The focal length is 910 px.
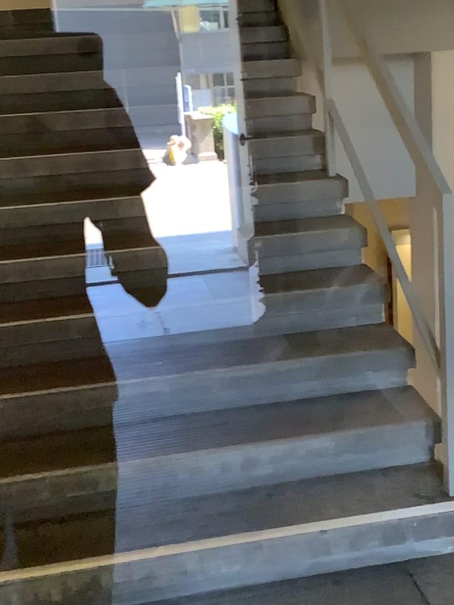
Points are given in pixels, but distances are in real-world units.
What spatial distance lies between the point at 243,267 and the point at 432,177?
1141 millimetres

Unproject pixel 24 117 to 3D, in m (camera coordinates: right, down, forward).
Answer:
(-0.25, -0.23, 1.15)

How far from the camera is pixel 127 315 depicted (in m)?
3.40

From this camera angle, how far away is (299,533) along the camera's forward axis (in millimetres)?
2724

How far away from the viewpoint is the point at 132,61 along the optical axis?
4719 mm

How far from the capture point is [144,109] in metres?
4.44

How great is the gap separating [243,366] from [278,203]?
3.03 feet

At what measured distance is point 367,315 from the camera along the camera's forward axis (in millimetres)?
3425

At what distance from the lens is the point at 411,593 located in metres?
2.63

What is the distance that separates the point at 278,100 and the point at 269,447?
199 centimetres

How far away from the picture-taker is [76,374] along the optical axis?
1479 mm

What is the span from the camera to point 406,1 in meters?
4.62

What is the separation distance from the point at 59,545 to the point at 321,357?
1.10 meters

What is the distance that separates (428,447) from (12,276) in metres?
1.99

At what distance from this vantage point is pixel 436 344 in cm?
292

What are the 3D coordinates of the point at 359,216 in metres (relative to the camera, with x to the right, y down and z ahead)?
(0.53, -0.34, 3.58)

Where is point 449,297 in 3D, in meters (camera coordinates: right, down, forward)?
(0.70, -0.01, 2.82)
